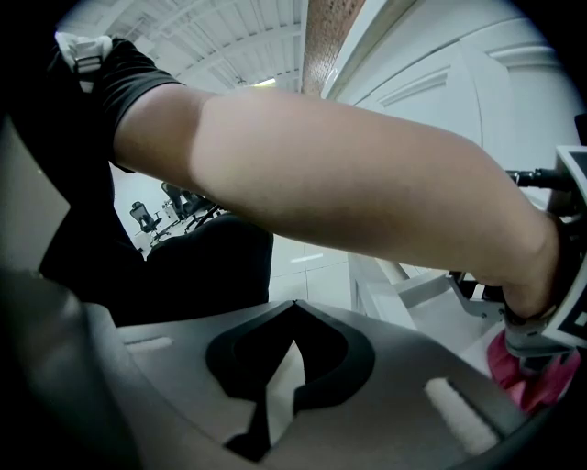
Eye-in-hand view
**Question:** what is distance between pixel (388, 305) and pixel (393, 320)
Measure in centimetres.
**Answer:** Measured in 3D, the distance from pixel (388, 305) to pixel (393, 320) is 1.2 centimetres.

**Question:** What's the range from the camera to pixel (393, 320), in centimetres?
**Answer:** In this image, the depth of pixel (393, 320) is roughly 6.5 centimetres.

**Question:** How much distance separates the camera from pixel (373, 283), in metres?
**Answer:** Pixel (373, 283) is at a depth of 0.093 metres.

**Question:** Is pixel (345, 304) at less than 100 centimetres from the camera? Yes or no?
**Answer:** Yes.

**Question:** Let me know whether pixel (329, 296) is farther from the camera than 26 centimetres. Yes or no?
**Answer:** Yes.

